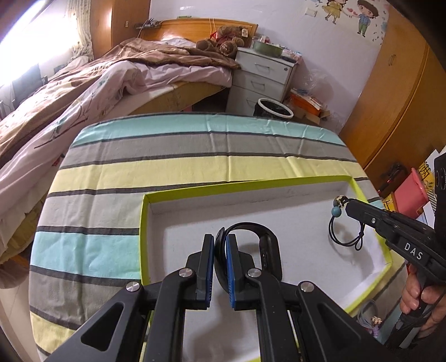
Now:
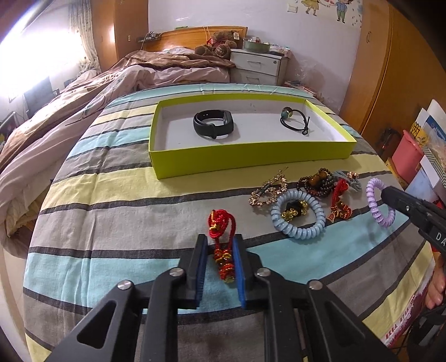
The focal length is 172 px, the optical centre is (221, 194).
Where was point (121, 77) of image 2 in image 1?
[104, 79]
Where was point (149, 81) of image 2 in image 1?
[139, 81]
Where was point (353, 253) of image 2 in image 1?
out of view
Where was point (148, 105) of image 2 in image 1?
[127, 160]
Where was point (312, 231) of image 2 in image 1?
out of view
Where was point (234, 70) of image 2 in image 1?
[239, 71]
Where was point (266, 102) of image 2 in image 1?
[308, 186]
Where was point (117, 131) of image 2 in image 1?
[85, 233]
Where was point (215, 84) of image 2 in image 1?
[227, 117]
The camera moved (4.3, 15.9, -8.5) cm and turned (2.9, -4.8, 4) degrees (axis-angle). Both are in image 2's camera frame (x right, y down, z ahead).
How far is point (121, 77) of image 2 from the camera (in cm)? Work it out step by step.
Match in image 1: (104, 79)
Lens distortion: too large to triangulate
Estimated depth ≈ 51.1 cm
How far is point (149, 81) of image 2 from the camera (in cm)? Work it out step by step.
Match in image 1: (139, 81)
Lens distortion: too large to triangulate
Estimated depth ≈ 67.3 cm
